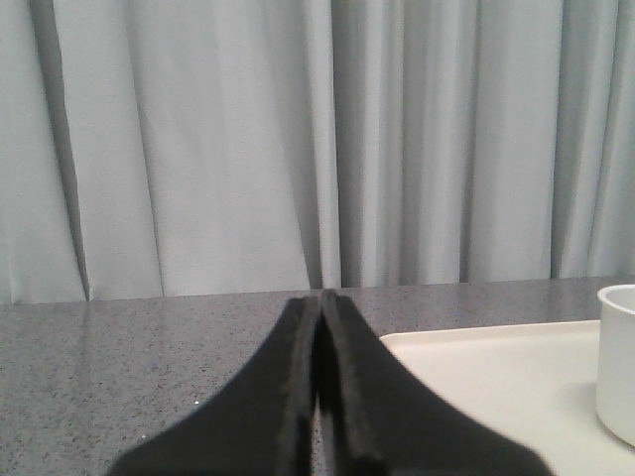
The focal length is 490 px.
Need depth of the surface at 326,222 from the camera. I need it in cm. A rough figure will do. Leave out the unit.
65
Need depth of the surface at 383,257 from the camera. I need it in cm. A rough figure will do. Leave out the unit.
69
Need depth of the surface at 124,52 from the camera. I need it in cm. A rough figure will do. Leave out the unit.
57
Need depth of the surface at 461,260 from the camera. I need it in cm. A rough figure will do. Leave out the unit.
73
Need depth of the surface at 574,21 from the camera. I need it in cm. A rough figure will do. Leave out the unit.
67
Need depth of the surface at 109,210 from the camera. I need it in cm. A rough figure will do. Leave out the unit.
59
